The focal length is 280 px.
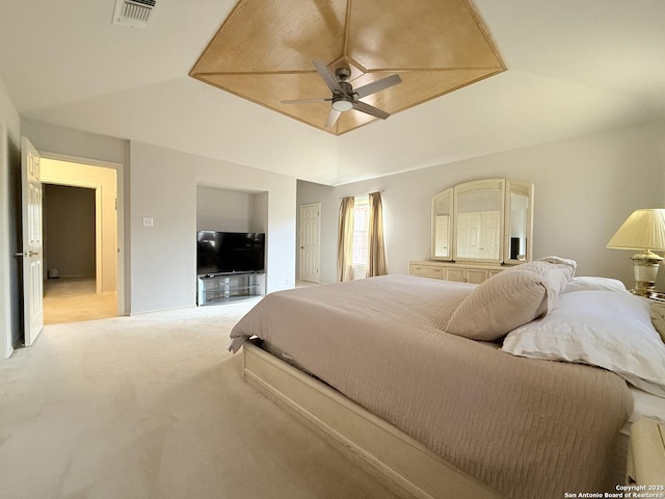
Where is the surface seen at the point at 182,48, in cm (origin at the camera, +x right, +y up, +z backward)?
(-129, 173, -242)

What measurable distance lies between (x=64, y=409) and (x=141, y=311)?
2.37 meters

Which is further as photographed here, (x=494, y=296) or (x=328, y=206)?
(x=328, y=206)

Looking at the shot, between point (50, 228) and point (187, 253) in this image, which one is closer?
point (187, 253)

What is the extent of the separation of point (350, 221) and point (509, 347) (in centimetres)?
515

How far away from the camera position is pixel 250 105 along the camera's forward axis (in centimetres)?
359

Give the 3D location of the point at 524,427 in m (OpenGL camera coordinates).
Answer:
(0.60, -0.56, -0.88)

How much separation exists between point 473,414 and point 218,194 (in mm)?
5362

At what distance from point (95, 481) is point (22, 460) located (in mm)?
468

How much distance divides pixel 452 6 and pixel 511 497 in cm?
279

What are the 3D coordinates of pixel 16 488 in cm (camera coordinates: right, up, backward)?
(-137, -103, -121)

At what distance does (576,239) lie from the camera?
3.43 meters

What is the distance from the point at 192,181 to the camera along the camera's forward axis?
14.3 feet

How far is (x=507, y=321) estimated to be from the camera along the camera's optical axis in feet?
3.80

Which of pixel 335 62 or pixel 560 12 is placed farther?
pixel 335 62

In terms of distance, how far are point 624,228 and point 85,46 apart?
4.69 m

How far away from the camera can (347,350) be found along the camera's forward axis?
1408 mm

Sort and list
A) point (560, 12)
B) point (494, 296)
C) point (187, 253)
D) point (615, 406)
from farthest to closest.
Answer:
point (187, 253), point (560, 12), point (494, 296), point (615, 406)

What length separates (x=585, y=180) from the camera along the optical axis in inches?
132

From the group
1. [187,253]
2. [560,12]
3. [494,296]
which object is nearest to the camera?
[494,296]

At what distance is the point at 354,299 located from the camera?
192 cm

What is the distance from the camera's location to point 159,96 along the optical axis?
125 inches

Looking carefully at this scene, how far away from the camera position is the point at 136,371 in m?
2.28
